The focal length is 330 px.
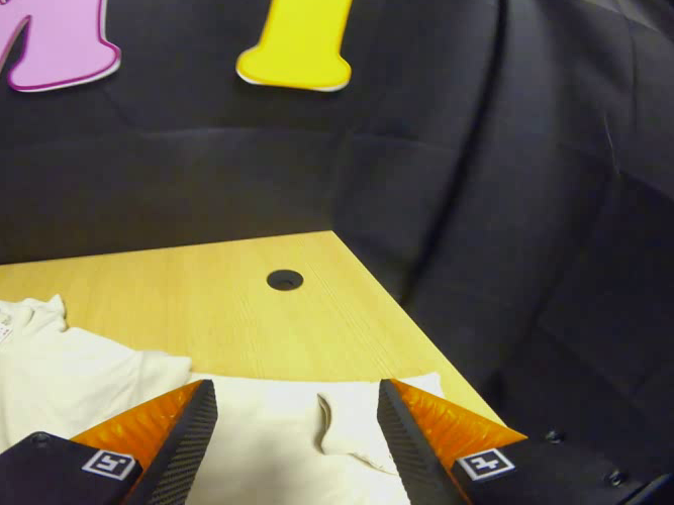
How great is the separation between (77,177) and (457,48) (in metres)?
0.658

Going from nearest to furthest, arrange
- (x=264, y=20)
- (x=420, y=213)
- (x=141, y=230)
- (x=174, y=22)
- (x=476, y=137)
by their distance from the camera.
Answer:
(x=174, y=22), (x=264, y=20), (x=141, y=230), (x=476, y=137), (x=420, y=213)

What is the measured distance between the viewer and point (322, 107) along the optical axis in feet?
1.461

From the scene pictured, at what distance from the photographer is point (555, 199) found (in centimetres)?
47.3

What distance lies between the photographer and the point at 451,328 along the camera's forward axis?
2.104 feet

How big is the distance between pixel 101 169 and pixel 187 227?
184 millimetres

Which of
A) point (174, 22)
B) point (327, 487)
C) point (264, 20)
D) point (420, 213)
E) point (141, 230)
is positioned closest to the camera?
point (327, 487)

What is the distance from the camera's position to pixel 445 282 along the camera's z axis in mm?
619

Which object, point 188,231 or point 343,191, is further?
point 343,191

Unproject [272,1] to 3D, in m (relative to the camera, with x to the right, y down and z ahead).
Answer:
(-0.067, -0.371, 0.295)

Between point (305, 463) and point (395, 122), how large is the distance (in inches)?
22.01

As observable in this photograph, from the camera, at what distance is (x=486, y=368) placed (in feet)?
2.056

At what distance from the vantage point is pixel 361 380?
1.053 feet

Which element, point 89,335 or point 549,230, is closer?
point 89,335

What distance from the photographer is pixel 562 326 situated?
49.6 cm

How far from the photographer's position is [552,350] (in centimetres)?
51.1

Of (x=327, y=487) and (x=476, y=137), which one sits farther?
(x=476, y=137)

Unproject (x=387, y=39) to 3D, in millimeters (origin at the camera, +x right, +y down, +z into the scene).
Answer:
(93, -368, 397)

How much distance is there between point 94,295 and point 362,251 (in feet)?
1.644

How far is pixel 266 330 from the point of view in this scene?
37.1cm

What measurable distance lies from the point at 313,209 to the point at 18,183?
1.659 feet

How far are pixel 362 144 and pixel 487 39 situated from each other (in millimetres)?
345

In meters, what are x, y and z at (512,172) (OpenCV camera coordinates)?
(0.313, -0.155, 0.495)
